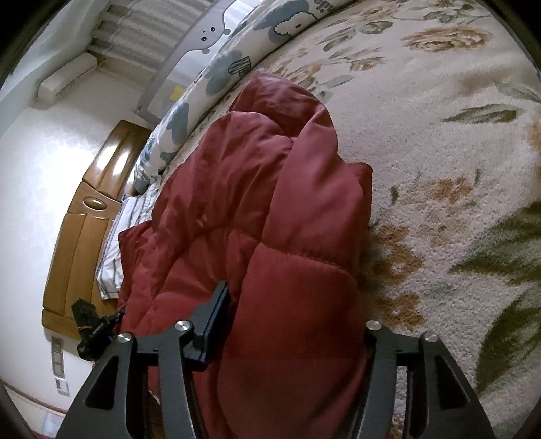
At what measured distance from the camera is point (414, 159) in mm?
135

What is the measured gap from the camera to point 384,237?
13.6cm

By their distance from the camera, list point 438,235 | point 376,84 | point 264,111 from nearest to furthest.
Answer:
point 438,235
point 264,111
point 376,84

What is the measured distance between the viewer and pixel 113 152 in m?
1.204

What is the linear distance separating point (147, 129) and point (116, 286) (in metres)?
1.419

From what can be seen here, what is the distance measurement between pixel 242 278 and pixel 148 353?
6.7 centimetres

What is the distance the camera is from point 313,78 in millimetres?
300

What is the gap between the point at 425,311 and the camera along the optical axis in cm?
9.4

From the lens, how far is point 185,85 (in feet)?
4.021

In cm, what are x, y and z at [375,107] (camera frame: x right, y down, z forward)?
(11.3, -13.9, 18.4)

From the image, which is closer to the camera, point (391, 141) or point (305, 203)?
point (305, 203)

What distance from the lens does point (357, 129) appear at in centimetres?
19.3

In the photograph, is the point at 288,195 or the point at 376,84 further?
the point at 376,84

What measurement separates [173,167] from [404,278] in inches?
40.16

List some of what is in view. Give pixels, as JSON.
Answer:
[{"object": "striped pillow", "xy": [115, 243]}, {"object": "wooden headboard", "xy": [78, 230]}]

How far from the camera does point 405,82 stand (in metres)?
0.160

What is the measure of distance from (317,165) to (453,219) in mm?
97

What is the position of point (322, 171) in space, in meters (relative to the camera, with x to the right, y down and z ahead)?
(0.025, -0.031, 0.103)
